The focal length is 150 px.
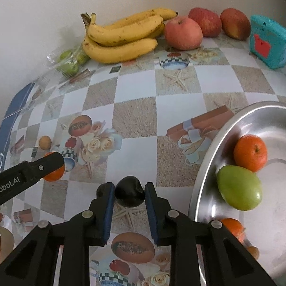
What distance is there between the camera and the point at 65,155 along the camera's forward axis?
218 millimetres

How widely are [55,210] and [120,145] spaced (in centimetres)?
15.1

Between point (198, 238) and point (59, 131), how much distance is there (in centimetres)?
27.5

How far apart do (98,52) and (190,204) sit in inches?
12.29

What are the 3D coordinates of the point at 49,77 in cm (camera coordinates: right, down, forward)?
(-26.3, -19.5, 32.4)

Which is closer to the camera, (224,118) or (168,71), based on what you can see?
(224,118)

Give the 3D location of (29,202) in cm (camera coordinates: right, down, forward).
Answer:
(-22.3, 11.7, 20.6)

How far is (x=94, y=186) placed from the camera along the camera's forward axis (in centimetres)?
18.1

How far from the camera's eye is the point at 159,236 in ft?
0.212

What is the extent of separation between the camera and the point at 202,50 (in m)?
0.219

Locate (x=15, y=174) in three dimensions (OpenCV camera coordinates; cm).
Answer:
(-8.7, 2.1, 7.0)

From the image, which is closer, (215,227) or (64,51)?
(215,227)

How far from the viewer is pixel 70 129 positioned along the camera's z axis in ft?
0.778

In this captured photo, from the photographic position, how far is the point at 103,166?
7.44 inches

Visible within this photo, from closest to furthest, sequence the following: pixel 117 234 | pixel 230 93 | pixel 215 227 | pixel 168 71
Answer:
pixel 215 227 < pixel 117 234 < pixel 230 93 < pixel 168 71

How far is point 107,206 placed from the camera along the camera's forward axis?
8.5cm

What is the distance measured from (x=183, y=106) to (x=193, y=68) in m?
0.082

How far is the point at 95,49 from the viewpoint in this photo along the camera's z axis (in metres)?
0.256

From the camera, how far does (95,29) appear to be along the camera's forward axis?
228 mm

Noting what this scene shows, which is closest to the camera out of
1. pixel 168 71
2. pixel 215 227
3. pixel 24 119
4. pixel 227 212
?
pixel 215 227

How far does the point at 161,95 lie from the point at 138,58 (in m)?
0.121

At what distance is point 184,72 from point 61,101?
25.7 centimetres

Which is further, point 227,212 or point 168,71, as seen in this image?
point 168,71
